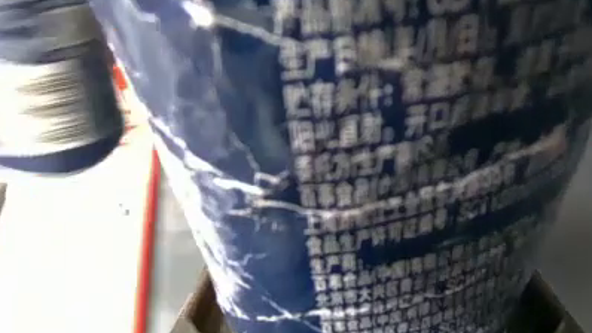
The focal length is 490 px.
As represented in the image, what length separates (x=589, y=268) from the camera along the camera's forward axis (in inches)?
10.47

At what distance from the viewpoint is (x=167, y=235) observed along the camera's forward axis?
1.034 feet

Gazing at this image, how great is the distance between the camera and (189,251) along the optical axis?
1.001 ft

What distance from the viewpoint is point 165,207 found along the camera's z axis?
1.097ft

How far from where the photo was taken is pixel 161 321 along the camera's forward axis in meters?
0.269
